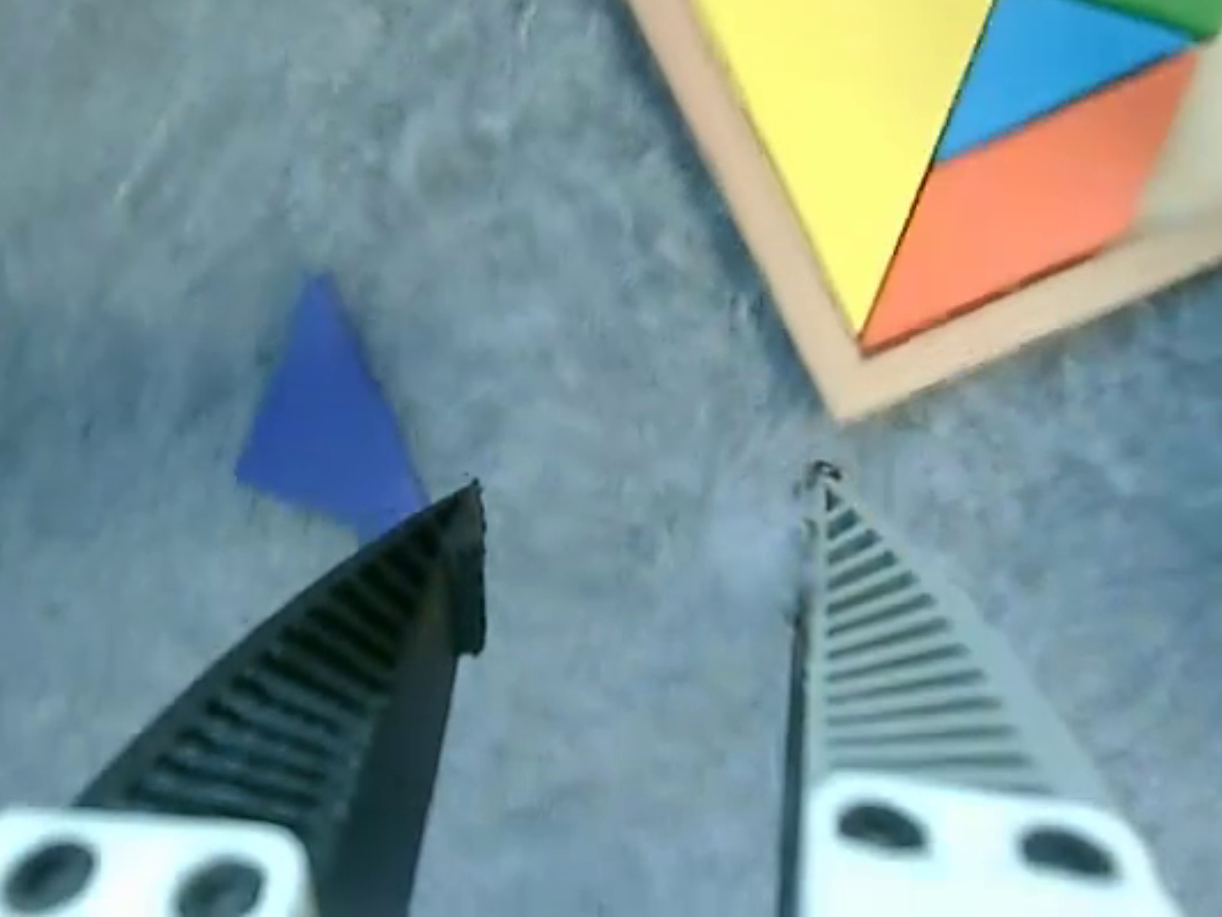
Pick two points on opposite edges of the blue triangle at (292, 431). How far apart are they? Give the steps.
Real span ≈ 3.5 cm
Edges: (238, 457), (380, 391)
Apparent span = √((380 − 238)² + (457 − 391)²) = 157 px
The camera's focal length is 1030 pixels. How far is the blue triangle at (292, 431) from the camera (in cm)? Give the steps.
Distance from the camera = focal length × real span ÷ apparent span = 1030 × 3.5 ÷ 157 = 23.0 cm
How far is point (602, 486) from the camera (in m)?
0.21
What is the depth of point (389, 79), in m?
0.21
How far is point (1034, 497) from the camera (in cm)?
20.4
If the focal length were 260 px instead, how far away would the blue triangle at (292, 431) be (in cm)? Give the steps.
Distance from the camera = focal length × real span ÷ apparent span = 260 × 3.5 ÷ 157 = 5.8 cm
